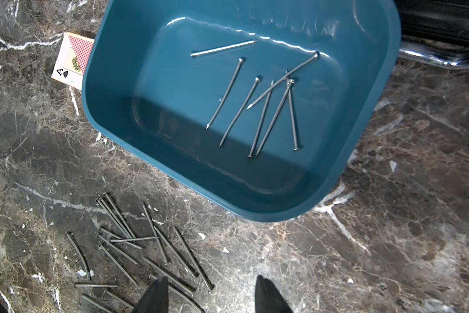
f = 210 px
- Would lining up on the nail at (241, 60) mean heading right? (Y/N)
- Y.
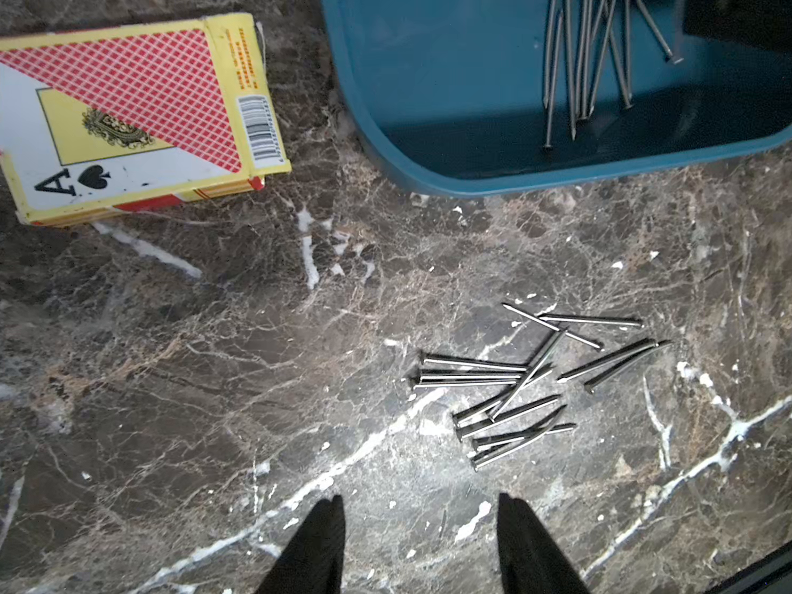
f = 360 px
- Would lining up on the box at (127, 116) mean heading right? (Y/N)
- N.
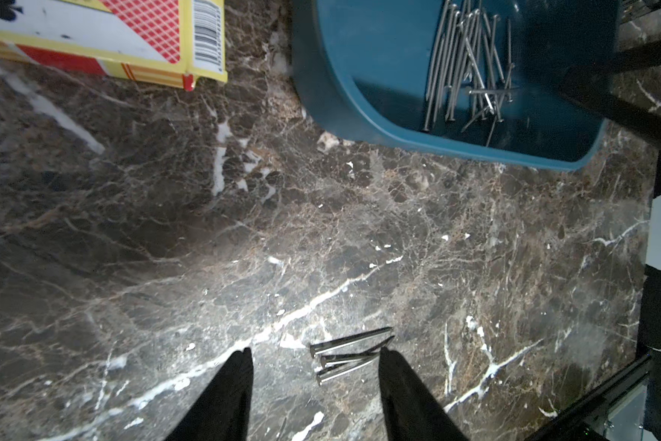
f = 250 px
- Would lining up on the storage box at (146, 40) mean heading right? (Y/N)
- N.
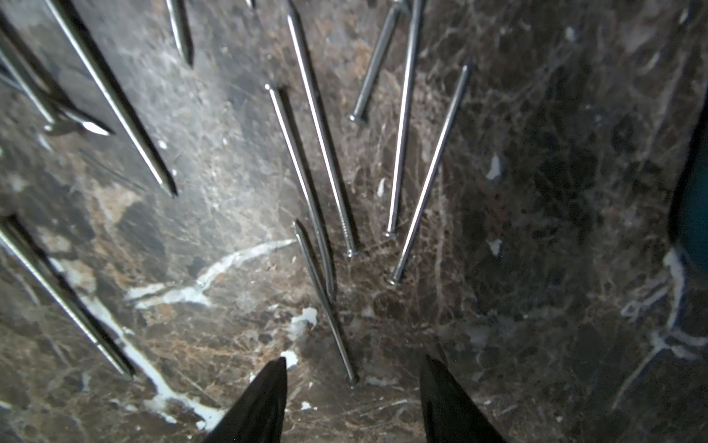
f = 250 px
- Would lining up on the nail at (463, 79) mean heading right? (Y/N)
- Y.
